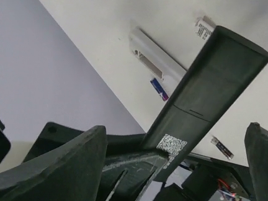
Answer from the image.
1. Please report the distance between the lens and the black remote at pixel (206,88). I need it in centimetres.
16.9cm
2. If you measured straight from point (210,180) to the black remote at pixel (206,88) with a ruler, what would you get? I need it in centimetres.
40.9cm
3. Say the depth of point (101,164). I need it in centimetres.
14.5cm
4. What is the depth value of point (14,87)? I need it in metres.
0.718m
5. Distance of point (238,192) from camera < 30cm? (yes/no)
no
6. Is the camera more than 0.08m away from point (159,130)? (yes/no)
yes
